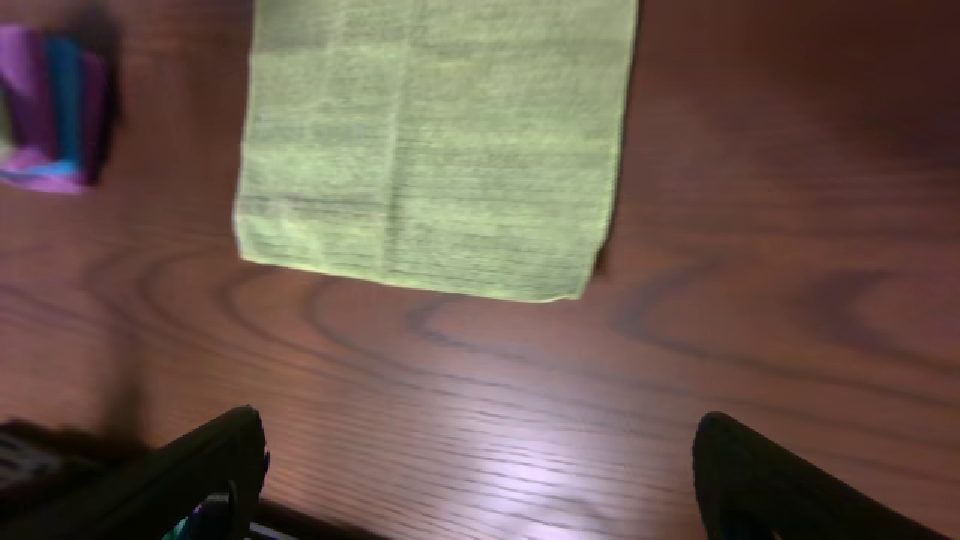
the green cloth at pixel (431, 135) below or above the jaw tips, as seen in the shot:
Above.
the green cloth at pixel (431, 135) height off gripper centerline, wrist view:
1.6 centimeters up.
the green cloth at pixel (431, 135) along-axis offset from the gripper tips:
26.5 centimeters.
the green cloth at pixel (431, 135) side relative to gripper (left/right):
Left.
